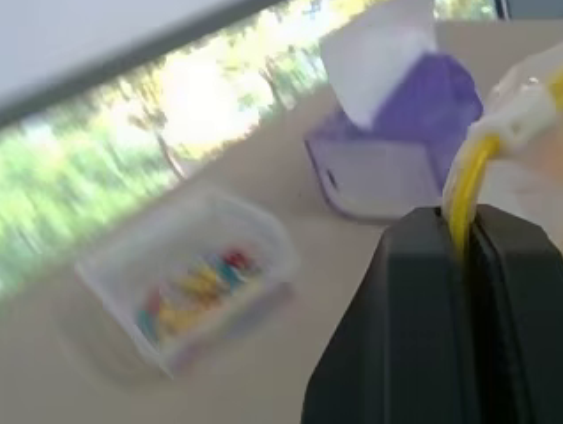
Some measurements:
Q: From where the camera stands, is the point at (482, 137) or the point at (376, 66) closer?
a: the point at (482, 137)
b: the point at (376, 66)
A: a
Q: Camera-to-point at (445, 318) range?
a: 140 mm
b: 69 mm
c: 283 mm
d: 574 mm
A: b
Q: I'm trying to figure out how much farther back the point at (415, 32) is than the point at (533, 229). Any idea?
a: 3037 mm
b: 1477 mm
c: 718 mm
d: 349 mm
A: d
Q: Between the point at (183, 327) and the point at (94, 75), how much farther out is the latter?
a: 615 mm
b: 160 mm
c: 314 mm
A: c
